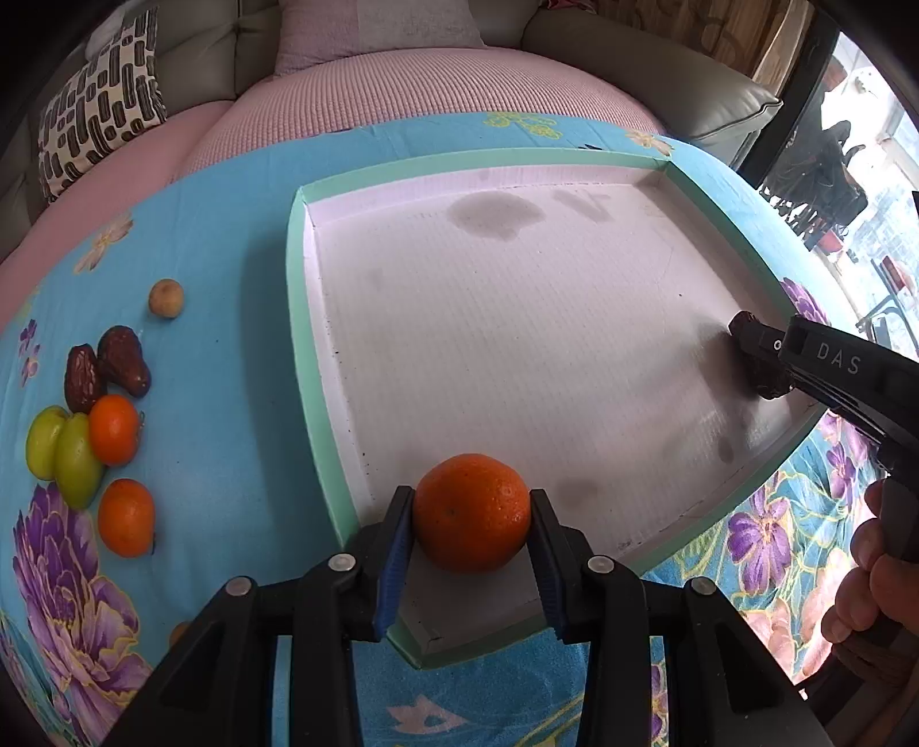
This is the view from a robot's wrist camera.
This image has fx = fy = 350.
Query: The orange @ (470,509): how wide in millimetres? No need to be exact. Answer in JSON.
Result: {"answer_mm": 36}
